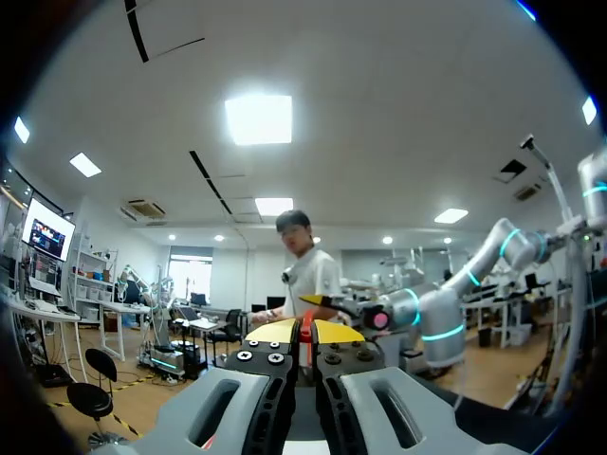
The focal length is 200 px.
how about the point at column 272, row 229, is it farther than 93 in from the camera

yes

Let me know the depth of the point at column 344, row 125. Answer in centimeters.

172.1 cm

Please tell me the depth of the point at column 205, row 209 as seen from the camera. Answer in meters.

3.291 m

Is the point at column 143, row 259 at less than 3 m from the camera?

no

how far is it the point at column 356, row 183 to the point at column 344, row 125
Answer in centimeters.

108.0 cm

